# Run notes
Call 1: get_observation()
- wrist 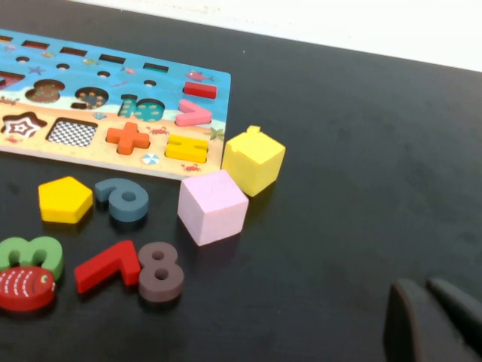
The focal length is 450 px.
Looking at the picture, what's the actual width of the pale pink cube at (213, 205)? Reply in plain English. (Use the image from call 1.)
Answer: Close to 0.045 meters.
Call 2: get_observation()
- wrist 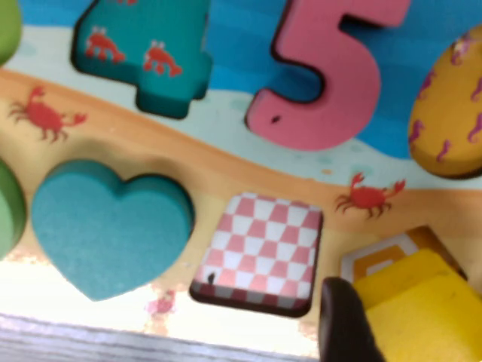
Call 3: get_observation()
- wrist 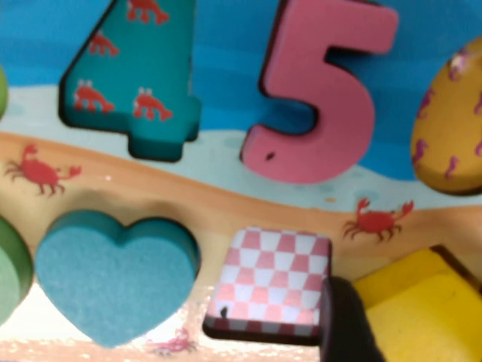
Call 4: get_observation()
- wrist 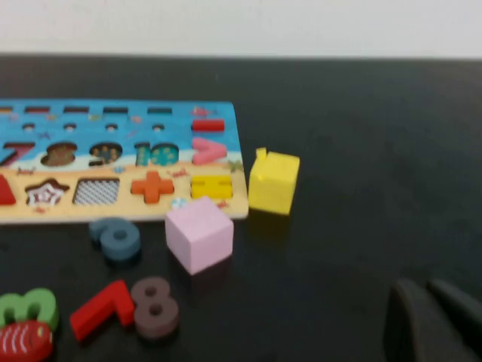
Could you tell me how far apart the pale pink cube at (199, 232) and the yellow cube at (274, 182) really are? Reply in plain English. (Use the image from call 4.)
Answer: Around 0.077 meters.
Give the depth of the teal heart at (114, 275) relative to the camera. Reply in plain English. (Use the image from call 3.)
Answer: It's about 0.108 meters away.
